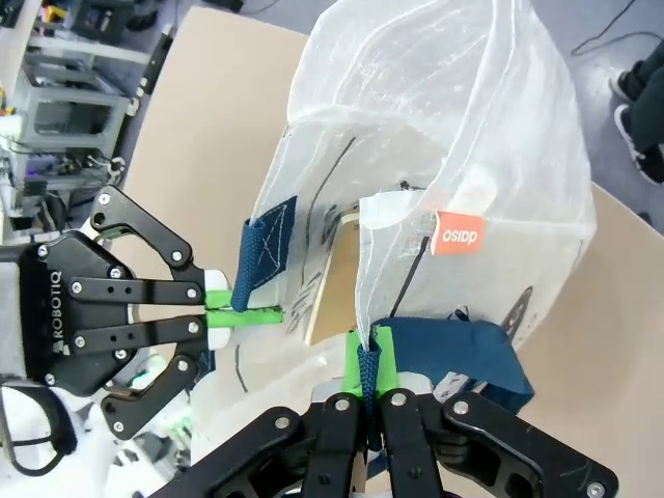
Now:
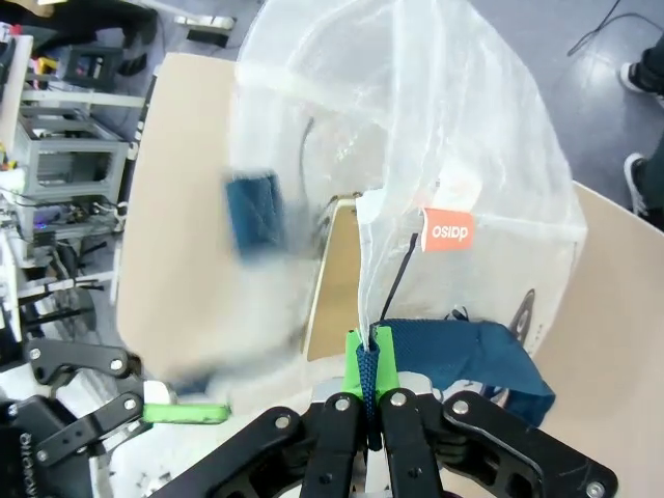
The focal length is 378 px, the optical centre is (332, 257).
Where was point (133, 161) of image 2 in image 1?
[132, 117]
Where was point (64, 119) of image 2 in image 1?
[66, 69]
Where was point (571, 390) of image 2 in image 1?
[561, 376]
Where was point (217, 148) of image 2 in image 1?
[233, 105]
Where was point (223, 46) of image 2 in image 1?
[237, 10]
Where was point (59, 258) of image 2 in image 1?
[47, 210]
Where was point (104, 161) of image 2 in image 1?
[102, 114]
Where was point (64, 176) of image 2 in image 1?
[61, 127]
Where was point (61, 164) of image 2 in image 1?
[59, 114]
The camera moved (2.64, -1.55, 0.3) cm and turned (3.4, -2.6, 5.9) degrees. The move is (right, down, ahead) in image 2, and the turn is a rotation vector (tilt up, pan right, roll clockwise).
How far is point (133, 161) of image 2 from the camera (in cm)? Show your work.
In image 1: (132, 117)
Lens distortion: too large to triangulate
Depth by eye: about 215.8 cm
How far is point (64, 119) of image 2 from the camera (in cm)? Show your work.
In image 1: (66, 69)
Lens distortion: too large to triangulate
Depth by eye: about 207.0 cm
